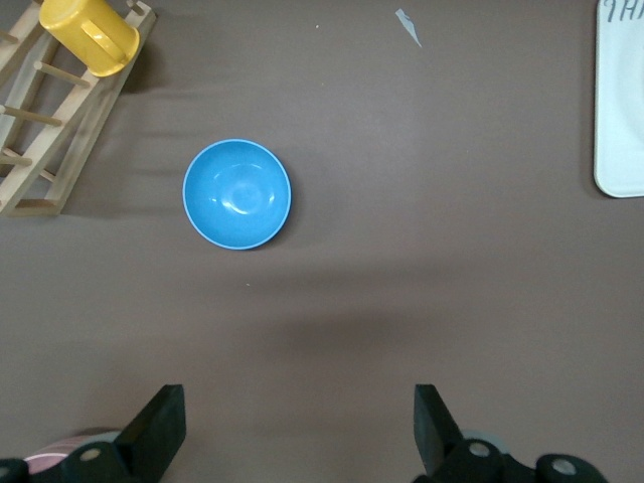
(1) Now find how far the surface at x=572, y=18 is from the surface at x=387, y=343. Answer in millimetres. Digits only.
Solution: 481
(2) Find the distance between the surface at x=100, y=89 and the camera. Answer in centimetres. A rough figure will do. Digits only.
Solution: 48
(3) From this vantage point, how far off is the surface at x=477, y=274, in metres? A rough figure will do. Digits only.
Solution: 0.53
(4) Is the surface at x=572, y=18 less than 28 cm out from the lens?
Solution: No.
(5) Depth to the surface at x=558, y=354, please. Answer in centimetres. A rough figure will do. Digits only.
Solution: 54
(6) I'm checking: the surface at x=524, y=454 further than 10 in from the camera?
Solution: Yes.
